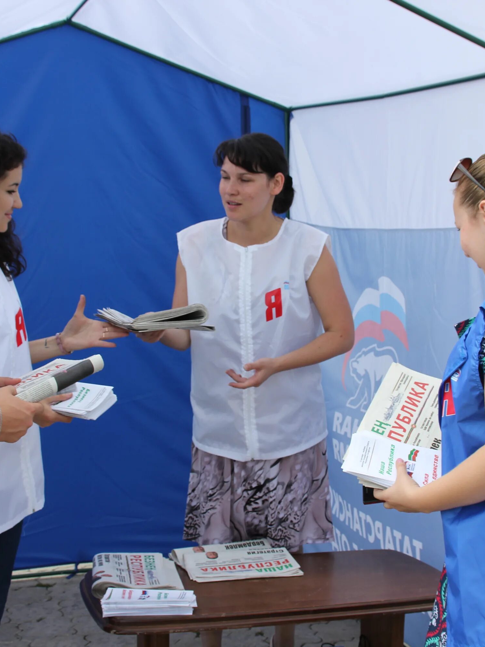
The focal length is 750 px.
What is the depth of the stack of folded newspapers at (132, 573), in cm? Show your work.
Endpoints: (91, 576), (176, 568)
True size ≈ 28.4 cm
Size in pixels = sqrt((176 - 91)^2 + (576 - 568)^2) = 85 px
Depth = focal length * true size / size in pixels = 750 * 28.4 / 85 = 250.6 cm
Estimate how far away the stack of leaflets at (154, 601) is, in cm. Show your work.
Endpoints: (100, 602), (196, 599)
True size ≈ 29.0 cm
Size in pixels = sqrt((196 - 100)^2 + (602 - 599)^2) = 96 px
Depth = focal length * true size / size in pixels = 750 * 29.0 / 96 = 226.6 cm
